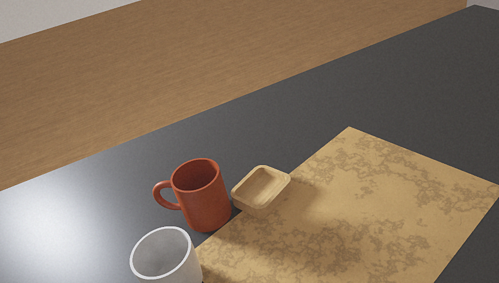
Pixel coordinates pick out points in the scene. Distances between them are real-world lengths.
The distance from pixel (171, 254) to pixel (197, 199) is 3 inches.
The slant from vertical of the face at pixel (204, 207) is 0 degrees.
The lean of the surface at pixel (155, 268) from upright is 5 degrees.
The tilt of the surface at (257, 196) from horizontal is 0 degrees.
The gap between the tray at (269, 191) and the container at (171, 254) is 4 inches.
